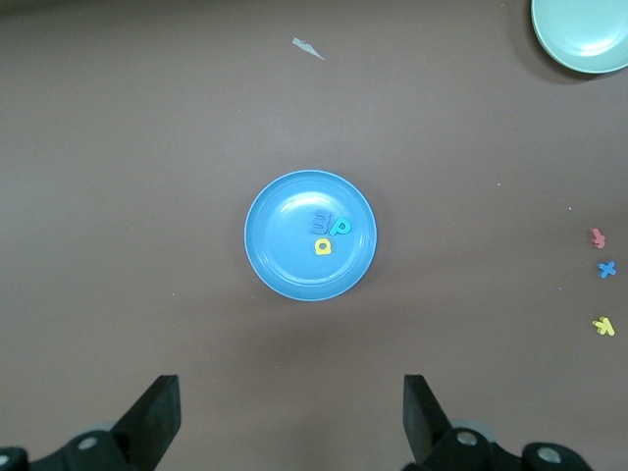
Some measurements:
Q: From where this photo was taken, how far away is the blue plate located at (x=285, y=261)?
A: 0.589 m
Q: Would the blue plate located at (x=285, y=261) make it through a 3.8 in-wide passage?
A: no
